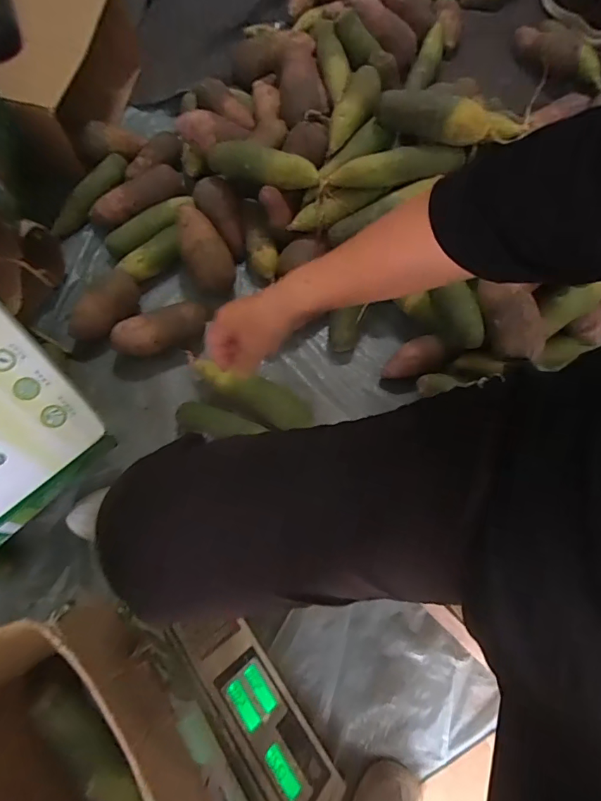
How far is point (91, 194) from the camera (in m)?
0.803
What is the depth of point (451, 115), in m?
0.660
